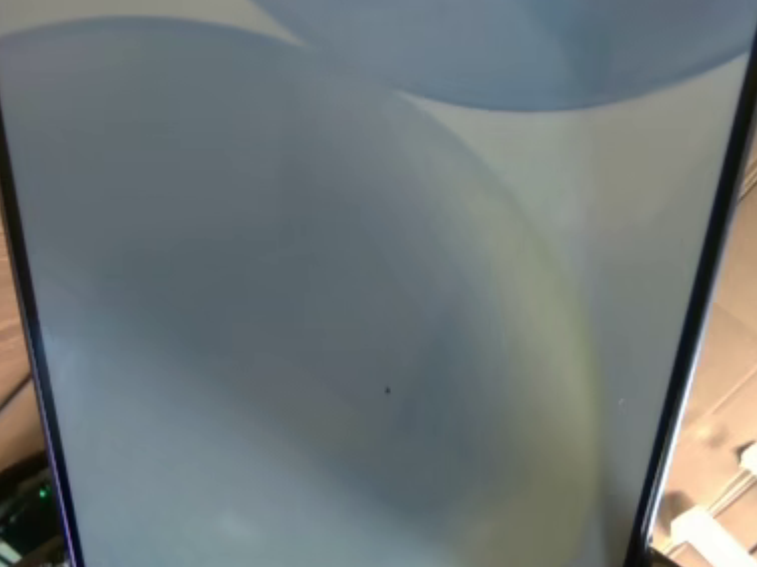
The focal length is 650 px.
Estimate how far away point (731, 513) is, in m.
1.005
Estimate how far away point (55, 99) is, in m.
0.066
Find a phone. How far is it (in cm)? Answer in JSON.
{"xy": [371, 189], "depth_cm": 6.8}
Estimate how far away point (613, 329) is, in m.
0.072
